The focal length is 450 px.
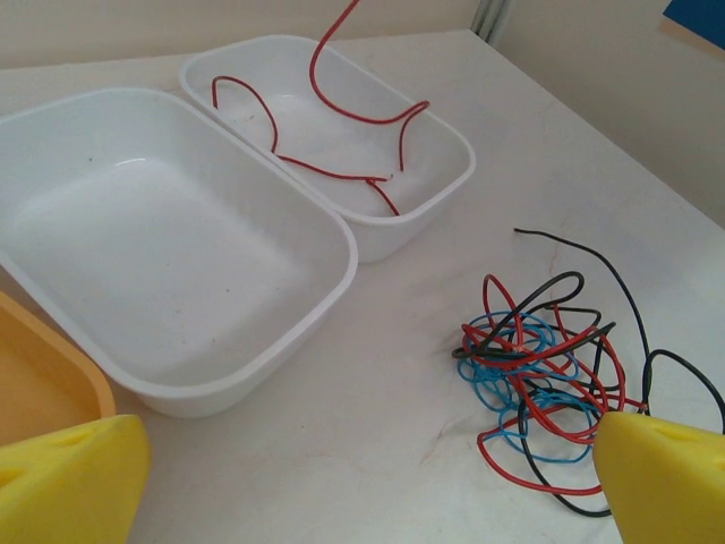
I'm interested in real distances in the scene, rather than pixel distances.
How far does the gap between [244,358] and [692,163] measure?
0.61 meters

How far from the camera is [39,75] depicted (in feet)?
1.37

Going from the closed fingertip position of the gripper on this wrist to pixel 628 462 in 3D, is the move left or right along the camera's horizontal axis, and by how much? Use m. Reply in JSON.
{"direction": "right", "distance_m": 0.048}

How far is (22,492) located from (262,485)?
0.20 metres

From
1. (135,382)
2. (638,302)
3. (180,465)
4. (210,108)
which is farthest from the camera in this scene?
(638,302)

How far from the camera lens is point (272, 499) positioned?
0.24 m

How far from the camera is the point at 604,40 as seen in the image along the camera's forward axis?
609 millimetres

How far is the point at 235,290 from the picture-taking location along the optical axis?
317mm

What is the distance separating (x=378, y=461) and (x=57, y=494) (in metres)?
0.22

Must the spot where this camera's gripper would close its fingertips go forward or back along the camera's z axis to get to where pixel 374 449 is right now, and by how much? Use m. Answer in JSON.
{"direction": "forward", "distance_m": 0.179}

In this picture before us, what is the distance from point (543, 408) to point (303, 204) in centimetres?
22.0

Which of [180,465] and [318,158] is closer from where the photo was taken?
[180,465]

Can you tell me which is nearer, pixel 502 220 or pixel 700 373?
pixel 700 373

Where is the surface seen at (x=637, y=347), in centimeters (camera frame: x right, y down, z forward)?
(23.0, 6.4, 37.0)

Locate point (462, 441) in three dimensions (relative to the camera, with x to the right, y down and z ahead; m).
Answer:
(0.064, 0.110, 0.287)

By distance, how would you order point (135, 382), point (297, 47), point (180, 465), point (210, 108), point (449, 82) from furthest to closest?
point (449, 82)
point (297, 47)
point (210, 108)
point (180, 465)
point (135, 382)

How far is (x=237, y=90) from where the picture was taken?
1.405ft

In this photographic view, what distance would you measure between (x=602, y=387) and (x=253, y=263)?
261 mm

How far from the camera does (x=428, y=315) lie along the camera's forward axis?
34.4 centimetres

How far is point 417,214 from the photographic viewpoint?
0.32m

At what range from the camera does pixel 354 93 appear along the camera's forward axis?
1.447ft

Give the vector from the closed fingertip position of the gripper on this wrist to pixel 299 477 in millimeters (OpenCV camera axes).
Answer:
(-38, 83, 160)

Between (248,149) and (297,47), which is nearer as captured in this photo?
(248,149)

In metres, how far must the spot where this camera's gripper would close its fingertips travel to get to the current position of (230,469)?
0.19

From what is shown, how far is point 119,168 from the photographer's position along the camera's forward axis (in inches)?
14.15

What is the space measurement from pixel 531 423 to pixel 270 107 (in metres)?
0.38

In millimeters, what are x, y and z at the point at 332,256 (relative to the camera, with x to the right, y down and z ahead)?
(-21, -10, 304)
